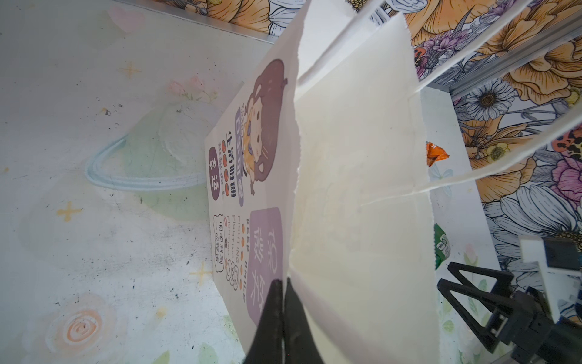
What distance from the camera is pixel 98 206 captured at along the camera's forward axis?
0.278 metres

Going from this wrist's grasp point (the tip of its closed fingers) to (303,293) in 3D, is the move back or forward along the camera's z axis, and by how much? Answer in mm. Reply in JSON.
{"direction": "forward", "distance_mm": 41}

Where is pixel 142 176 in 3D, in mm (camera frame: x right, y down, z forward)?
(-209, 2, 305)

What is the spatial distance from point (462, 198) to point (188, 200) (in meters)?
0.718

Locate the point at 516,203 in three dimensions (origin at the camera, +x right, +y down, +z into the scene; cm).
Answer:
(69.6, 8.0, 61.1)

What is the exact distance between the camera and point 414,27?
49.9cm

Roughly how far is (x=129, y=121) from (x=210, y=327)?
0.312 m

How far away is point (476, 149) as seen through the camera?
698mm

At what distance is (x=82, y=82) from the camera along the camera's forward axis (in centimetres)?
30.5

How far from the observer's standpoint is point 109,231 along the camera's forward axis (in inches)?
10.85

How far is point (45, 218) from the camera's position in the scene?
25.5 cm

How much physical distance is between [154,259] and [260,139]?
0.268m

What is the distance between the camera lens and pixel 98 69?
12.47 inches

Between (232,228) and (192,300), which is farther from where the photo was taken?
(192,300)

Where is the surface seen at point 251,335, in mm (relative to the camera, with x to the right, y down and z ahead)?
(-20, 96, 130)

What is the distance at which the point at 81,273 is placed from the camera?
0.256 m

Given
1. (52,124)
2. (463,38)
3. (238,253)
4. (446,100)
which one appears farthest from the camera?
(446,100)

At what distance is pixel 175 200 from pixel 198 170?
0.055 meters

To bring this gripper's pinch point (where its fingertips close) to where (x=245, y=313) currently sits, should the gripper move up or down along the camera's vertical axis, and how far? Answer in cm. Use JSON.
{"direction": "down", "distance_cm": 4.1}

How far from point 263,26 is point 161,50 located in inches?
8.93

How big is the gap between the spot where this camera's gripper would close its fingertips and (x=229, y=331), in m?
0.274

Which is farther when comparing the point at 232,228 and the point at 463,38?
the point at 463,38

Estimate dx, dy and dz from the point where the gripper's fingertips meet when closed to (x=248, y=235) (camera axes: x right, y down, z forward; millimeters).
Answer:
(-24, -11, 50)

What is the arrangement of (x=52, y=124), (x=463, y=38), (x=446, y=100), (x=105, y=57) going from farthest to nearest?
(x=446, y=100)
(x=463, y=38)
(x=105, y=57)
(x=52, y=124)

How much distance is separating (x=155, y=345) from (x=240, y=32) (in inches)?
20.94

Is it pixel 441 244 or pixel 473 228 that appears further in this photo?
pixel 473 228

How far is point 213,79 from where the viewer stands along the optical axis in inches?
15.14
